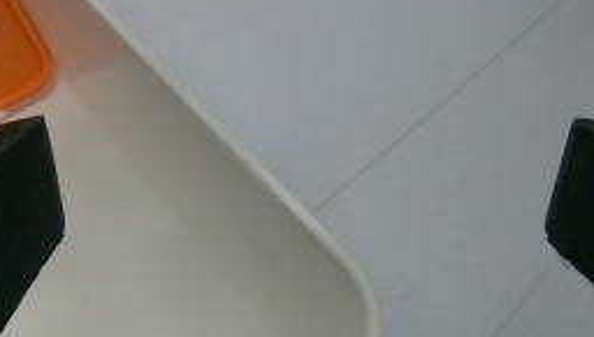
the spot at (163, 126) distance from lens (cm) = 17.1
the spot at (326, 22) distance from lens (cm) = 30.2
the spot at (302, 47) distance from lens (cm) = 28.8
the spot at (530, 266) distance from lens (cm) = 23.7
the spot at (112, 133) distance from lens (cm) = 23.9
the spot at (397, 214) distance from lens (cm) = 24.1
